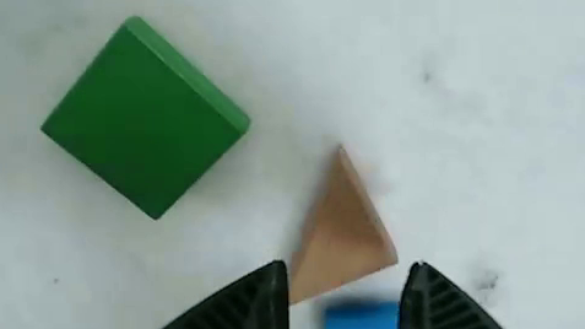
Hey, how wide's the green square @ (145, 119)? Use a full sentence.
Measured across, the green square @ (145, 119) comes to 3.4 cm.

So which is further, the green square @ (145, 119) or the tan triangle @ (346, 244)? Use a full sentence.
Comparing how far the green square @ (145, 119) and the tan triangle @ (346, 244) are from the camera, the farther is the tan triangle.

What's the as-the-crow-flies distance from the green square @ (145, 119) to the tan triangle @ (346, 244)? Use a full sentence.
The distance of the green square @ (145, 119) from the tan triangle @ (346, 244) is about 6.0 cm.

